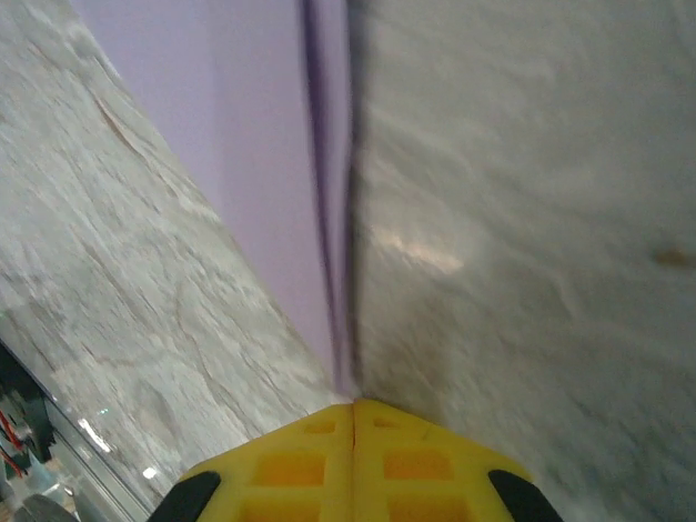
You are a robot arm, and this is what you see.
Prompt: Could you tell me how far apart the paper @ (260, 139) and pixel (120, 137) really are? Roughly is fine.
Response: I get 6 centimetres.

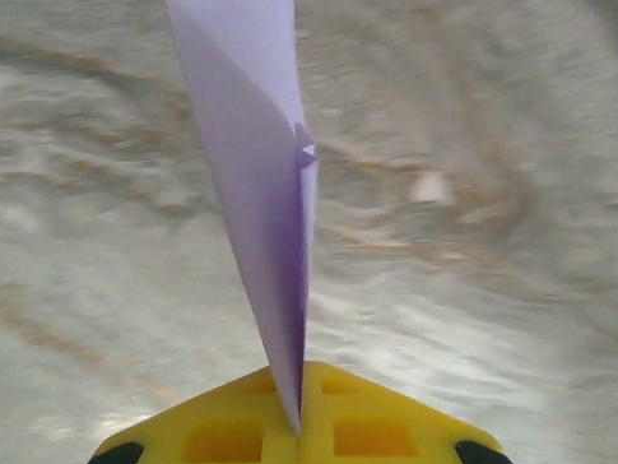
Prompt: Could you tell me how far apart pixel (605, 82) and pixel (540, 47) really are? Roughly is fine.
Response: I get 4 centimetres.

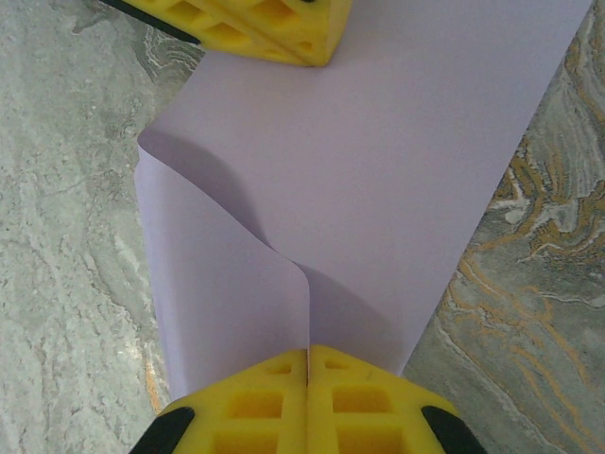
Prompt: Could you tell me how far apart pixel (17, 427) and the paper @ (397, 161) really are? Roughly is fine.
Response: I get 13 centimetres.

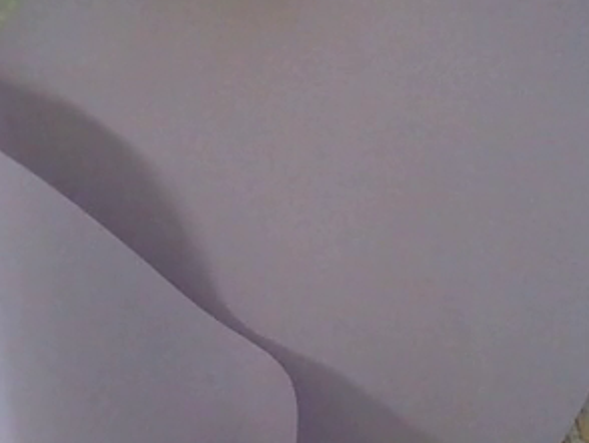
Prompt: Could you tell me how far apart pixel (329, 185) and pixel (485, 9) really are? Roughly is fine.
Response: I get 3 centimetres.

